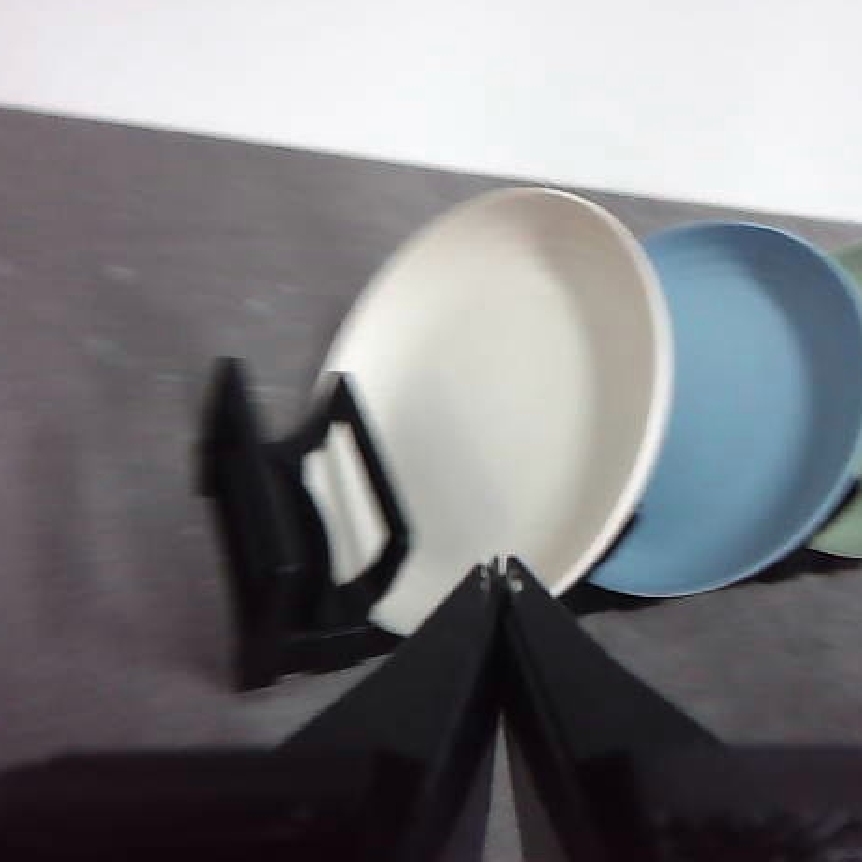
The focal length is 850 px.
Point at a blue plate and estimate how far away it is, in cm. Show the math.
Position in the image: (777, 372)
Edge pixels: (718, 587), (776, 230)
Size in the image = √((776 - 718)² + (587 - 230)²) = 362 px
Actual size ≈ 18.2 cm
Distance = focal length × actual size / size in the image = 850 × 18.2 / 362 = 42.7 cm
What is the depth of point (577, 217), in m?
0.369
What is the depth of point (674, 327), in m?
0.476
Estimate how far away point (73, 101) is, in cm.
62.8
